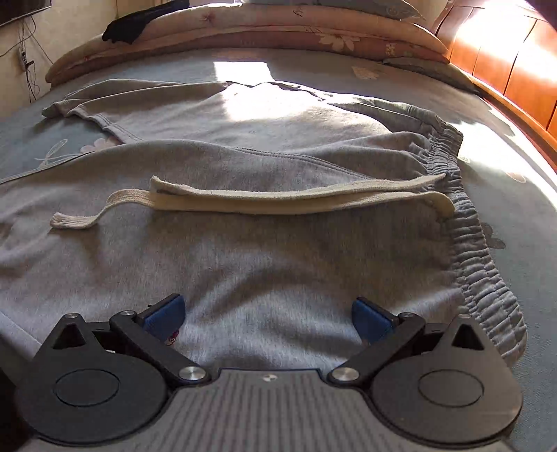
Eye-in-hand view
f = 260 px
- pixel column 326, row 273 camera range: 0.159 m
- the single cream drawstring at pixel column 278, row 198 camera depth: 0.174 m
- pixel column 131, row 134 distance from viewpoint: 0.299 m
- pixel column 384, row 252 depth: 0.165 m
